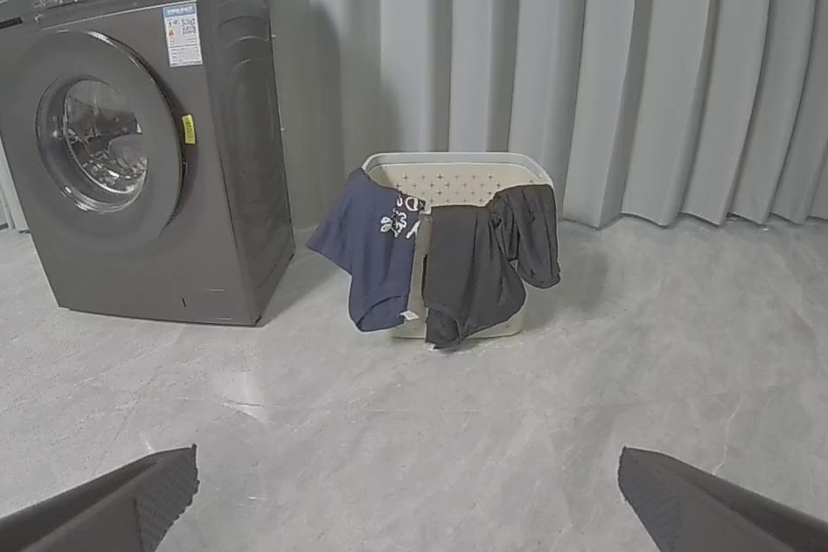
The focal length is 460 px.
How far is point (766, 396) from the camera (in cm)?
75.2
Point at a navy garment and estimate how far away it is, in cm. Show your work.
Location: (369, 233)
Edges: (318, 227), (410, 275)
Size in the image = sqrt((410 - 318)^2 + (275 - 227)^2) = 104 px
True size: about 20.6 cm
Distance from the camera = focal length * true size / size in the image = 460 * 20.6 / 104 = 91.1 cm
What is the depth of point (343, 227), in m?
0.87
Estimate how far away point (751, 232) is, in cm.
141.6
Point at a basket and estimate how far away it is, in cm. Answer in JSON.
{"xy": [438, 177], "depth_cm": 107.5}
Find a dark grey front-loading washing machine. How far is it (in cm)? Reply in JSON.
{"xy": [129, 59], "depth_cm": 72.5}
